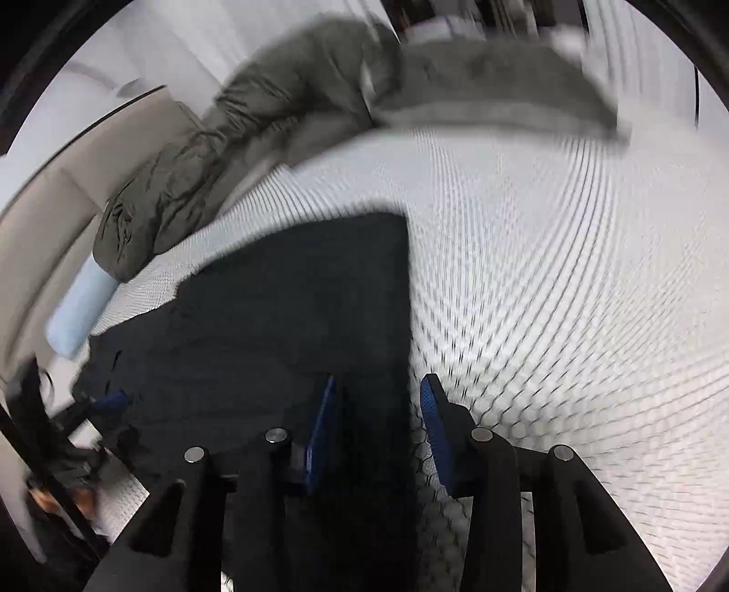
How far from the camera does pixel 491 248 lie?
0.179m

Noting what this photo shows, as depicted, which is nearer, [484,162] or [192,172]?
[484,162]

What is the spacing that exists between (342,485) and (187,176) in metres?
0.645

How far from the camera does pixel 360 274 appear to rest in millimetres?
194

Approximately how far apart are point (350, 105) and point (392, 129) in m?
0.104

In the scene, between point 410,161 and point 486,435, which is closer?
point 486,435

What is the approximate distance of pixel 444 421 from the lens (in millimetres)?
84

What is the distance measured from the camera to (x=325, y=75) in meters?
0.404

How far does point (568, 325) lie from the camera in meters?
0.128

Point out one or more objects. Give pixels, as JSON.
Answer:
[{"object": "pale blue roll", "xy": [80, 310]}]

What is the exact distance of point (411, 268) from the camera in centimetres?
19.4

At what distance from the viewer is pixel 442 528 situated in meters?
0.095

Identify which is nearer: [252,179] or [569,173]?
[569,173]

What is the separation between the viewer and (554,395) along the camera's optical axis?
11.1 centimetres

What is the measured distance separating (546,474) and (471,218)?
0.628 feet

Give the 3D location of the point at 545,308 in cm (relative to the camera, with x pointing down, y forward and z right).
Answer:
(-0.2, 13.9, 10.0)

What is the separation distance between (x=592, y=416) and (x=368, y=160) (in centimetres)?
37.7

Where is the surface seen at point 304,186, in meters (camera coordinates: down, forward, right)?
(-0.179, 0.368, -0.097)
